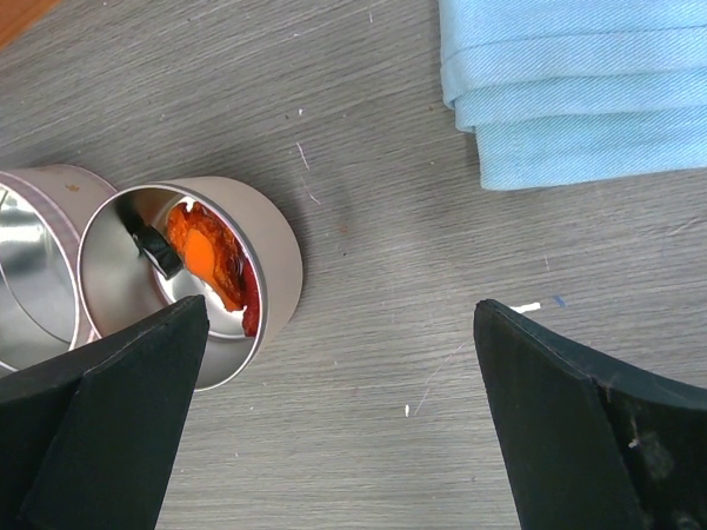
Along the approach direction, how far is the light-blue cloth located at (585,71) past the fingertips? ~9.2 centimetres
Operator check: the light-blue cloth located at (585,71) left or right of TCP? Right
